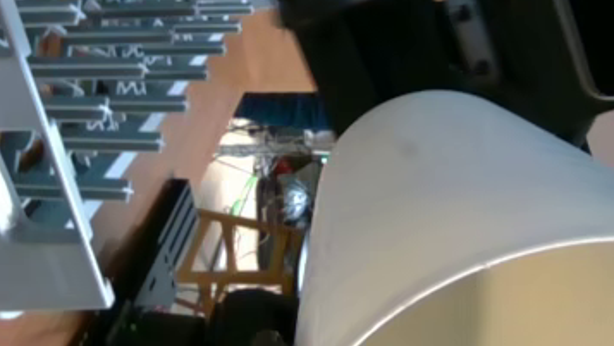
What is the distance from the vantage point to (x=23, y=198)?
0.27 m

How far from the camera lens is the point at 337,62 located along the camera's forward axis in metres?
0.19

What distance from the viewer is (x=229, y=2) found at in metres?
0.50

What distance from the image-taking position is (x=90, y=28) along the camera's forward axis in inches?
15.83

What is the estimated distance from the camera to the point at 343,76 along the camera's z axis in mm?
193

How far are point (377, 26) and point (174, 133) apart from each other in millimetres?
465

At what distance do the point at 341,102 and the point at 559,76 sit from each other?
7.1 cm

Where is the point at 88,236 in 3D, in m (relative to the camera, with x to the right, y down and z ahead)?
(-0.107, 0.031, 0.271)

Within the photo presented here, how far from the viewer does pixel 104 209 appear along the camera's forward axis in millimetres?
474

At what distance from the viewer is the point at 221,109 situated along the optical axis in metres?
0.79

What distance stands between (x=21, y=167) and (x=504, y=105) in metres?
0.22

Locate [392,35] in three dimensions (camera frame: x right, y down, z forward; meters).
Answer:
(0.030, -0.048, 0.193)

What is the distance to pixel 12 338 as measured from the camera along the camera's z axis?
1.187 ft

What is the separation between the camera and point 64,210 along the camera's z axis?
10.74 inches

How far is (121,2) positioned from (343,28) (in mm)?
311

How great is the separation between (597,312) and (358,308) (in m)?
0.07

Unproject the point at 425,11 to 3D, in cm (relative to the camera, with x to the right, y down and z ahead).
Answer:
(4.0, -5.5, 19.0)
